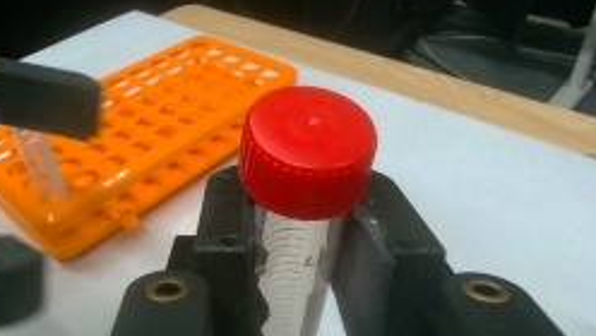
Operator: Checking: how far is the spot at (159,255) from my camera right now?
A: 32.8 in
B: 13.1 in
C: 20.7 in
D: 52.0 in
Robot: B
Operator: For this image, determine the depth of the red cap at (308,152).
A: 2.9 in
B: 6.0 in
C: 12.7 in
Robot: A
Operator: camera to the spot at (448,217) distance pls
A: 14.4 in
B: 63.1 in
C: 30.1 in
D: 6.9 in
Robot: A
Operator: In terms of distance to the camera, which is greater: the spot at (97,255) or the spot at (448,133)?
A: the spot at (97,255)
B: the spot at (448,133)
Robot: B
